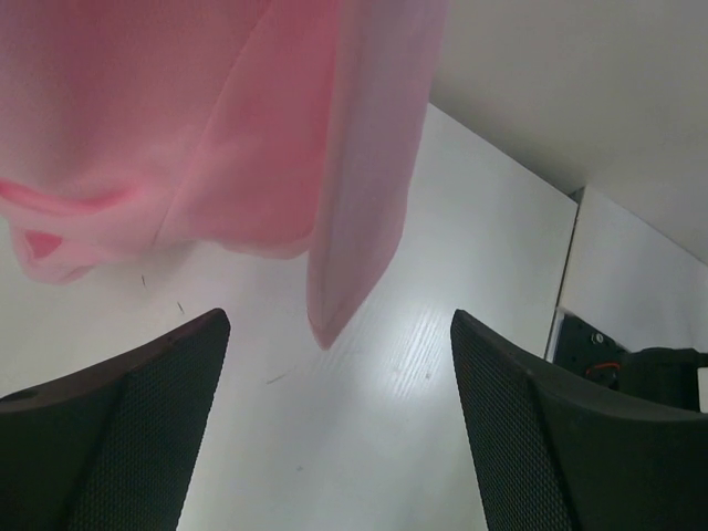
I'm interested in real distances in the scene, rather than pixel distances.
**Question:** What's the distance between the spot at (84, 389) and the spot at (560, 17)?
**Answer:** I'd say 50.5cm.

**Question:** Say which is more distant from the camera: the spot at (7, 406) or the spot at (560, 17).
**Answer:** The spot at (560, 17), it's more distant.

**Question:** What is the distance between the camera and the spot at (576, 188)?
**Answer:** 57.4cm.

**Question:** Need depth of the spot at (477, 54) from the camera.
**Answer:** The spot at (477, 54) sits about 48.5cm away.

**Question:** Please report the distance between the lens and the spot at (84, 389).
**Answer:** Close to 8.0cm.

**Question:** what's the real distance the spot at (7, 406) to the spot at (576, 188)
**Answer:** It comes to 62.9cm.

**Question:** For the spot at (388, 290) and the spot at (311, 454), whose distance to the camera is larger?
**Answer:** The spot at (388, 290), I'd say.

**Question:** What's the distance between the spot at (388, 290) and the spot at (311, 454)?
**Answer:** Close to 16.2cm.

